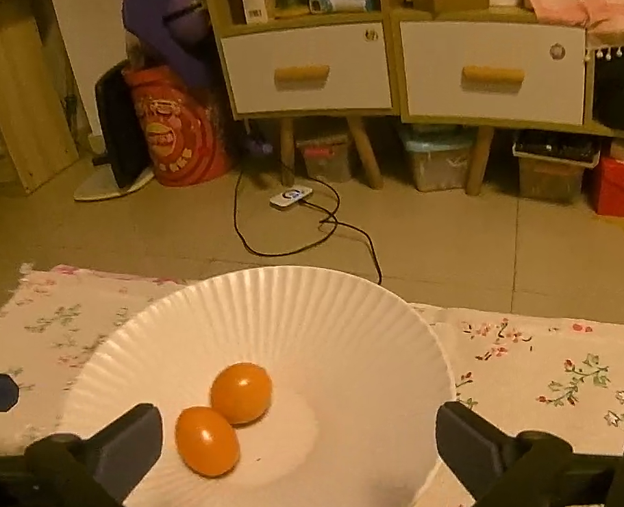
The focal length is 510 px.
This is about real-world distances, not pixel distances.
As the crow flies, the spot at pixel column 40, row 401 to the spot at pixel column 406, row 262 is 734 millimeters.
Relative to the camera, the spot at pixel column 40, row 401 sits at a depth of 317 millimeters.
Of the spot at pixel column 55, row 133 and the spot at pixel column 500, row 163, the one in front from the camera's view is the spot at pixel column 500, row 163.
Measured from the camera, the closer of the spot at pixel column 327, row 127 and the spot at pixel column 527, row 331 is the spot at pixel column 527, row 331.
